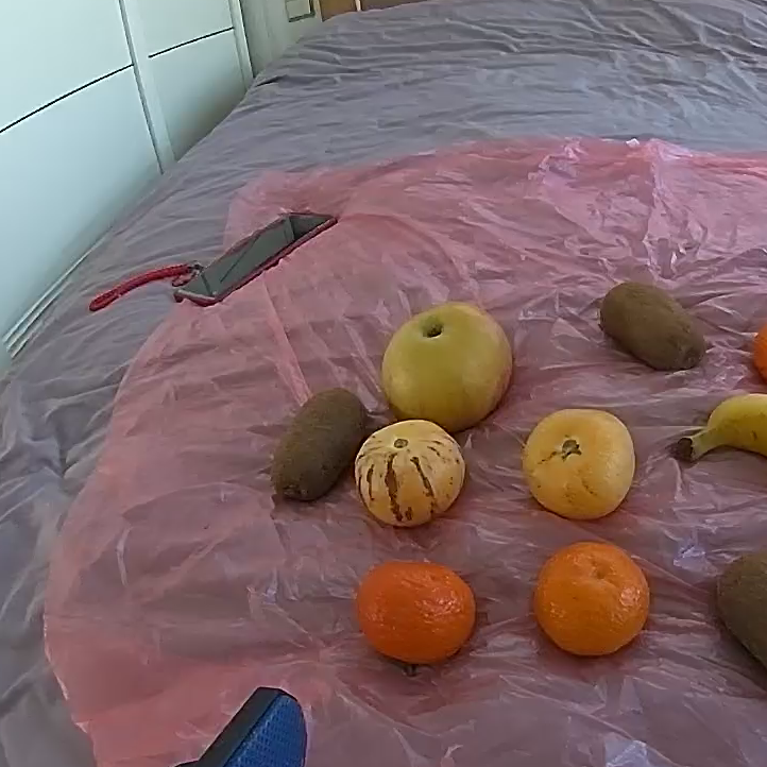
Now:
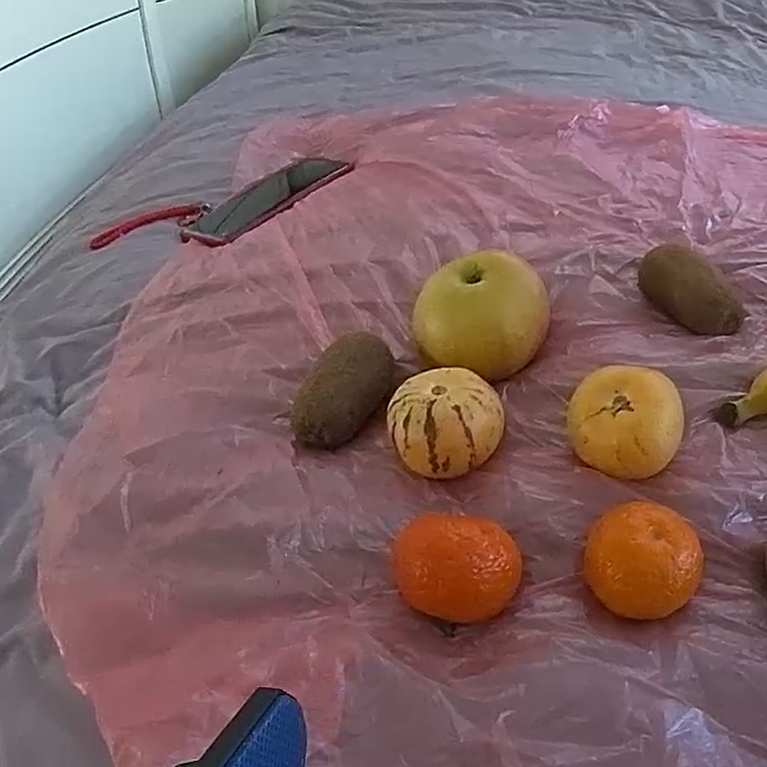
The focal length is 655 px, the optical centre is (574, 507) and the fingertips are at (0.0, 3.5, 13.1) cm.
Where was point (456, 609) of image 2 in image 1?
[412, 651]
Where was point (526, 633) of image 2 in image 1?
[479, 672]
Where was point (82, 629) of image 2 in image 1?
[84, 674]
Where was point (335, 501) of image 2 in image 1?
[309, 552]
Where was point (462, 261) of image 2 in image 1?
[426, 315]
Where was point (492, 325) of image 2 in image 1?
[453, 377]
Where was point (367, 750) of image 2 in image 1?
out of view
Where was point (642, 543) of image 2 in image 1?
[584, 583]
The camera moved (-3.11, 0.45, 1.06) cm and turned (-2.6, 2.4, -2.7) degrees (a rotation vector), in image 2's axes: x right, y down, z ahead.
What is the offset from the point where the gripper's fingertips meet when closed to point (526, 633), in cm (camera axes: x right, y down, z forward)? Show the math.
Match in image 1: (479, 672)
Lens distortion: small
Without the rotation = (479, 672) rotated by (2.6, -2.4, 2.7) degrees = (445, 637)
Disparity in x = 445 - 526 = -81 px
Pixels from centre = 445 - 574 = -129 px
Depth = (focal length × move right - pixels from centre × move ahead) / disparity = (655 × (-3.11) - (-129) × 1.06) / (-81) = (-2037.05 - (-136.74)) / (-81) = -1900.31 / (-81) = 23.5 cm
Right of the camera = (x - centre x) × depth / focal length = (526 - 574) × 23.5 / 655 = -1.7 cm
Down from the camera = (y - centre y) × depth / focal length = (633 - 507) × 23.5 / 655 = 4.5 cm
Offset = (right, down, depth) - fingertips = (-1.7, 4.5, 23.5) - (0.0, 3.5, 13.1) = (-1.7, 1.0, 10.4) cm
Between the fingers? no
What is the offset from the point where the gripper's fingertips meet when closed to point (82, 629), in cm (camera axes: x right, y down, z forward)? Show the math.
Match in image 1: (84, 674)
Lens distortion: too large to triangulate
Depth ≈ 21.1 cm
Right of the camera ≈ -20.4 cm
Down from the camera ≈ 5.0 cm
Offset = (right, down, depth) - fingertips = (-20.4, 5.0, 21.1) - (0.0, 3.5, 13.1) = (-20.4, 1.5, 8.0) cm
Between the fingers? no
